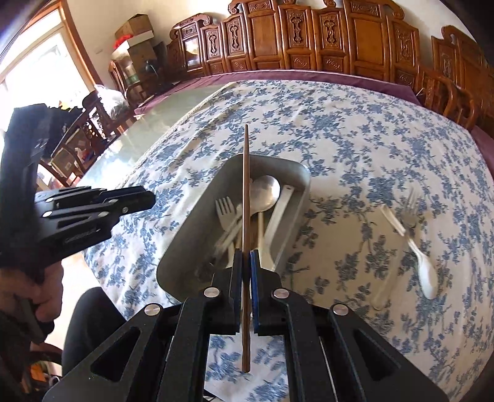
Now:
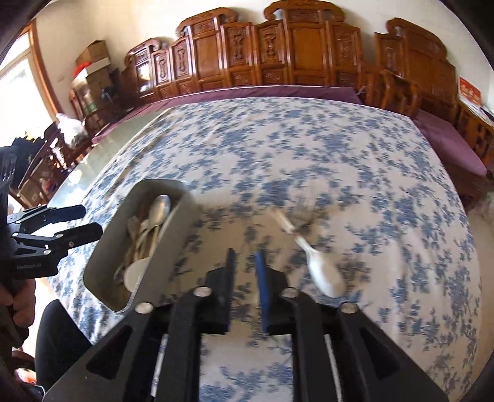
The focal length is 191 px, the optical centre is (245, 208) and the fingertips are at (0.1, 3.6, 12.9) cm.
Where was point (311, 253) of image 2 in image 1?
[420, 256]
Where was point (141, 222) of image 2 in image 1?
[236, 205]
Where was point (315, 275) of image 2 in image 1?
[423, 277]
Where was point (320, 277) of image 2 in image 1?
[427, 279]
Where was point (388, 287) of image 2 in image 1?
[461, 293]
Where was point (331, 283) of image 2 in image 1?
[432, 285]
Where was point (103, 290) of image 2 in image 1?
[177, 286]
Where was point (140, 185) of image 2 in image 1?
[235, 160]
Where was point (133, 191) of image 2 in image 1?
[227, 165]
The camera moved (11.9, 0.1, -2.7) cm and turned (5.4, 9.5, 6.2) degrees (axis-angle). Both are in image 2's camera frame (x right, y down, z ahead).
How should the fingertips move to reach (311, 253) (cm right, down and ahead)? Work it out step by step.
In image 1: (420, 256)
Lens distortion: too large to triangulate
Depth by eye ≈ 21.2 cm
Right of the camera ≈ 7.8 cm
Down from the camera ≈ 5.2 cm
Offset = (right, down, depth) − fingertips = (7.8, 5.2, 21.2) − (0.1, 3.6, 12.9) = (7.7, 1.6, 8.3) cm
Between the fingers? no
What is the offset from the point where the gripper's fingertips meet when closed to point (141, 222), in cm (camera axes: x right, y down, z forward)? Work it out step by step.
In image 1: (236, 205)
Lens distortion: too large to triangulate
Depth by eye ≈ 28.7 cm
Right of the camera ≈ -17.7 cm
Down from the camera ≈ 2.2 cm
Offset = (right, down, depth) − fingertips = (-17.7, 2.2, 28.7) − (0.1, 3.6, 12.9) = (-17.8, -1.4, 15.8) cm
Between the fingers? no
